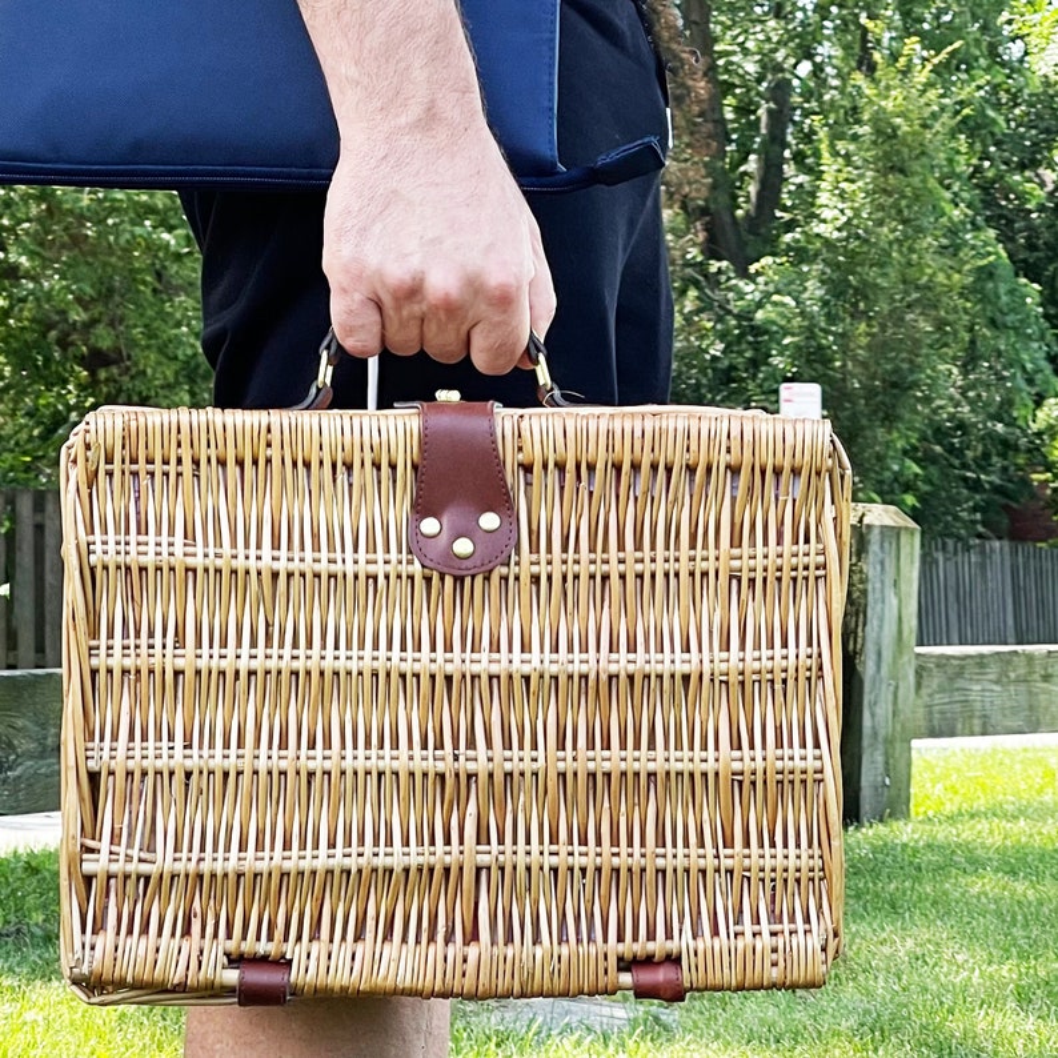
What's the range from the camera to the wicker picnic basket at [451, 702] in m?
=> Around 1.19 meters.
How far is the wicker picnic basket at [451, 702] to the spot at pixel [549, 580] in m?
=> Around 0.08 meters.
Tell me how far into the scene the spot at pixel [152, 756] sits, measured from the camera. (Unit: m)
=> Around 1.19 meters.
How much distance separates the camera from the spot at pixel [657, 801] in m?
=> Around 1.20 meters.
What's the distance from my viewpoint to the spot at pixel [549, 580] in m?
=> Around 1.20 meters.
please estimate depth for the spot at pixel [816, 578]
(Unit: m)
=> Around 1.22 meters.
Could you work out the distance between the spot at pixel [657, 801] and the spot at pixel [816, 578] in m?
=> Around 0.13 meters.
